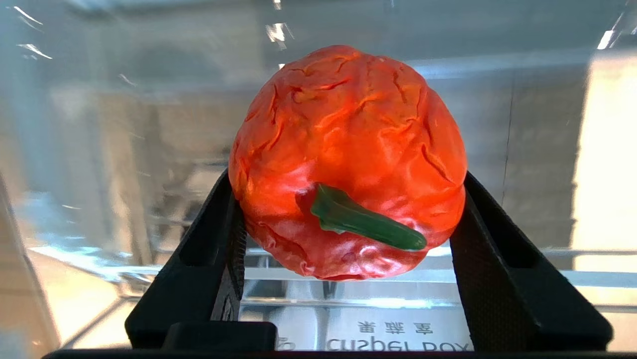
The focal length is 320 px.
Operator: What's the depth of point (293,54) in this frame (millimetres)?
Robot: ~268 mm
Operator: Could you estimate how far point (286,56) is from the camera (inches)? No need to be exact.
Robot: ~11 in
